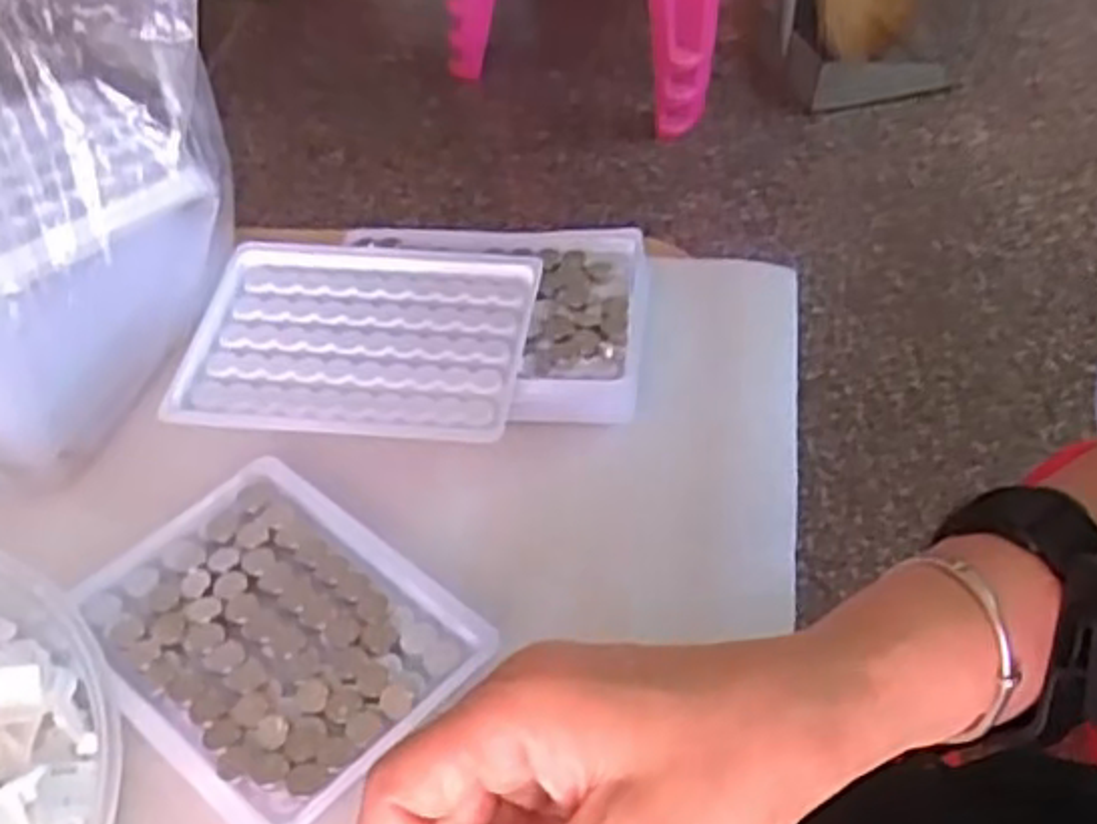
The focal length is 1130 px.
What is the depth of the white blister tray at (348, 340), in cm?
44.6
